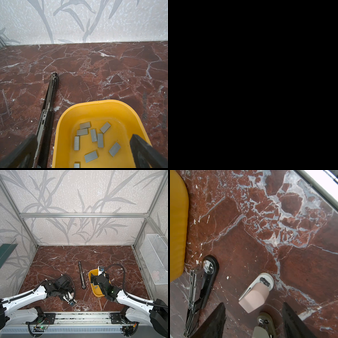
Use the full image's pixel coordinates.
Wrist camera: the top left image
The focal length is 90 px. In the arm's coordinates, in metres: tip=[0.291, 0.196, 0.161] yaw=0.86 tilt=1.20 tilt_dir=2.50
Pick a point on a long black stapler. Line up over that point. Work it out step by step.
Long black stapler: at (48, 105)
Going straight down, the gripper lands at: (93, 157)
Error right in the picture ≈ -0.117 m
Error up in the picture ≈ 0.118 m
Picture right, in the arm's axes = (cos(yaw), sin(yaw)) = (cos(0.86), sin(0.86)) = (0.652, 0.758)
Picture up, in the arm's axes = (-sin(yaw), cos(yaw)) = (-0.758, 0.652)
Move = error right × picture right + error up × picture up = -0.117 × (0.652, 0.758) + 0.118 × (-0.758, 0.652) = (-0.166, -0.012) m
New position = tip + move = (0.291, 0.196) + (-0.166, -0.012) = (0.125, 0.184) m
Length of the move = √((-0.166)² + (-0.012)²) = 0.166 m
Already lined up (within 0.02 m)? 0.166 ≥ 0.02, so no
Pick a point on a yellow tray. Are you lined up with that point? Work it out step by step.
Yellow tray: at (62, 131)
Going straight down, the gripper lands at: (93, 157)
Error right in the picture ≈ -0.059 m
Error up in the picture ≈ 0.041 m
Picture right, in the arm's axes = (cos(yaw), sin(yaw)) = (cos(0.86), sin(0.86)) = (0.652, 0.758)
Picture up, in the arm's axes = (-sin(yaw), cos(yaw)) = (-0.758, 0.652)
Move = error right × picture right + error up × picture up = -0.059 × (0.652, 0.758) + 0.041 × (-0.758, 0.652) = (-0.070, -0.018) m
New position = tip + move = (0.291, 0.196) + (-0.070, -0.018) = (0.221, 0.178) m
Length of the move = √((-0.070)² + (-0.018)²) = 0.072 m
Lined up (within 0.02 m)? 0.072 ≥ 0.02, so no
